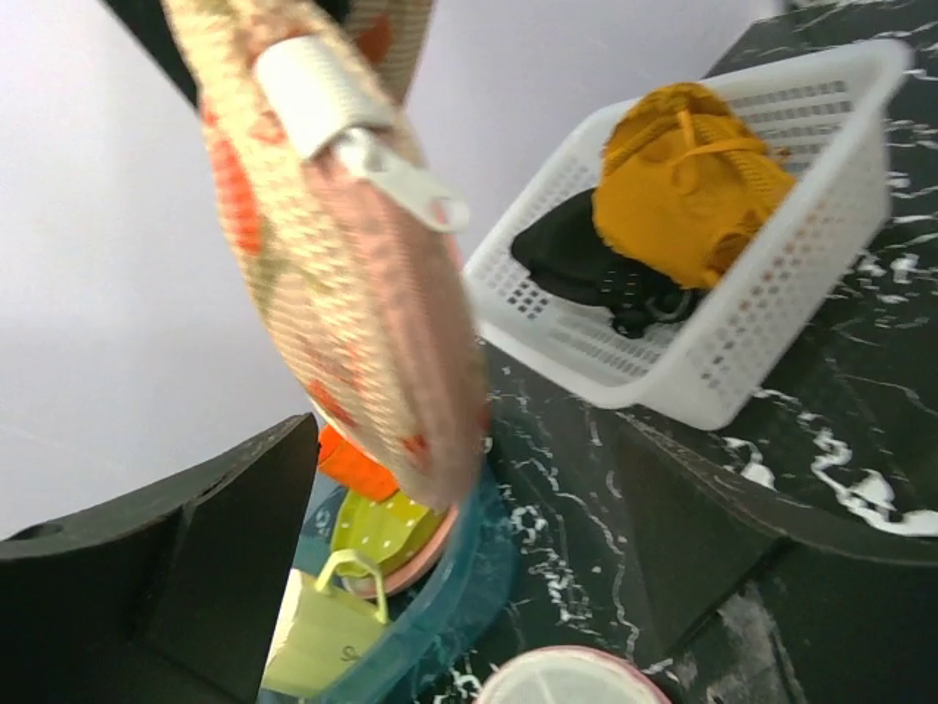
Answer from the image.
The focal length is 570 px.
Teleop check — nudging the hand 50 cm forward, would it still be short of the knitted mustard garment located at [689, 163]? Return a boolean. false
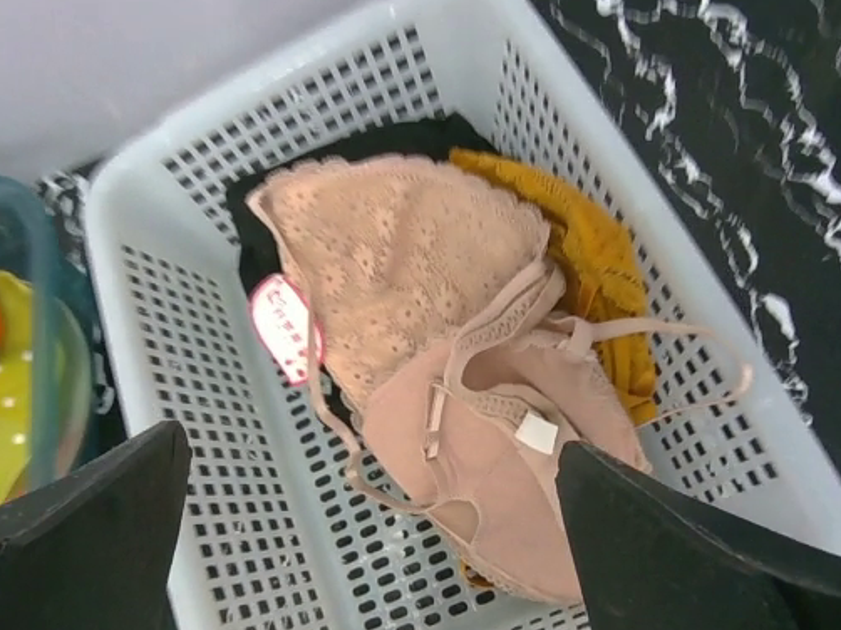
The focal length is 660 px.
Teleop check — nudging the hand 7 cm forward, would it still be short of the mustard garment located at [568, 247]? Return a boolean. true
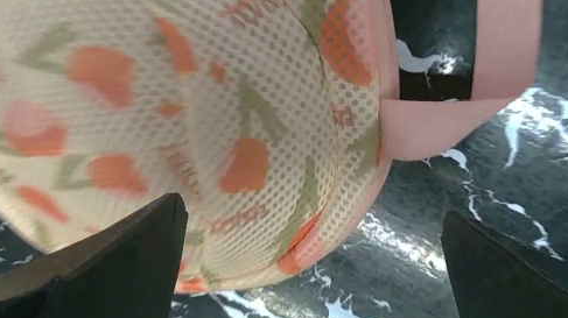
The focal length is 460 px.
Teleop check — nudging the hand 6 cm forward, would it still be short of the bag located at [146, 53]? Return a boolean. false
